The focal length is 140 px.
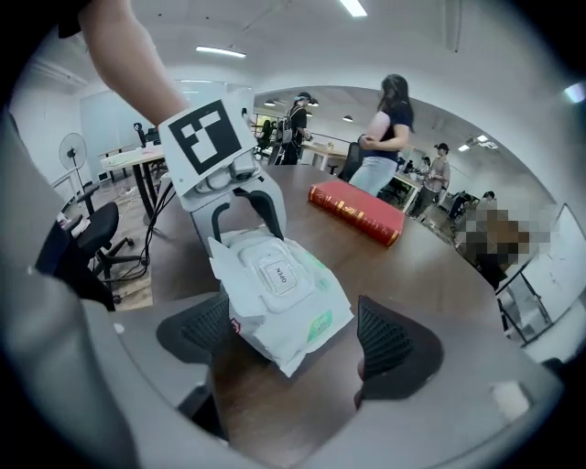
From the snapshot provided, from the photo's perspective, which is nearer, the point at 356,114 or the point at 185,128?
the point at 185,128

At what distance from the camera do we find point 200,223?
0.491ft

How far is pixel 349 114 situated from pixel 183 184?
5633 mm

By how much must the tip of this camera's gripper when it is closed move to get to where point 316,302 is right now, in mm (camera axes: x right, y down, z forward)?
(35, 32, 42)

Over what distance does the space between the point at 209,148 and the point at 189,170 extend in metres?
0.028

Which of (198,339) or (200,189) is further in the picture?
(200,189)

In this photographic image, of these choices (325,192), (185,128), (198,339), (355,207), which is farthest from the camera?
(325,192)

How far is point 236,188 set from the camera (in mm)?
171

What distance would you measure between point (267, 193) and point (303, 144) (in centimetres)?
260.1

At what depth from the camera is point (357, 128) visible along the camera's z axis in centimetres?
375.8

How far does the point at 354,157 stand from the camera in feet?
5.667

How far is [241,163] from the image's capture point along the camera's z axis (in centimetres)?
13.5

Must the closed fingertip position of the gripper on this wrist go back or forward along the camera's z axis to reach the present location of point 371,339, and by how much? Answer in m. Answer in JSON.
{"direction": "back", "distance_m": 0.041}

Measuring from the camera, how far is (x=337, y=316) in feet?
0.457

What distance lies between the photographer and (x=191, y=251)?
0.211 m

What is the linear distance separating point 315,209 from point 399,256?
10.33 inches

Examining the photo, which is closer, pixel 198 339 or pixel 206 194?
pixel 198 339

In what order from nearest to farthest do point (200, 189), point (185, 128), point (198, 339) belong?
point (198, 339)
point (185, 128)
point (200, 189)

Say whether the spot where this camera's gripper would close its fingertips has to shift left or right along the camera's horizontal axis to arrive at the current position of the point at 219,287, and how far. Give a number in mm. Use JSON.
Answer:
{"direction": "left", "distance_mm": 97}

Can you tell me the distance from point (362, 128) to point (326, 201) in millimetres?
5095

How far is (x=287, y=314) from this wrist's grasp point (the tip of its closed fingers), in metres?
0.049

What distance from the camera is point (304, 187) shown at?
530mm

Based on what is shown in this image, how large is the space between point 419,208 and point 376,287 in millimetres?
3506

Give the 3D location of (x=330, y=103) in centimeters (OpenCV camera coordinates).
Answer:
(135.8, -452.7, 387.9)

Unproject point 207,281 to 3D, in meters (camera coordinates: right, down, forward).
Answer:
(-0.124, 0.076, 0.177)

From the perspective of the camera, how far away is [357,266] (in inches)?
9.99

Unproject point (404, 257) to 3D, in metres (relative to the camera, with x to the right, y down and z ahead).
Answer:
(0.288, 0.073, 0.297)
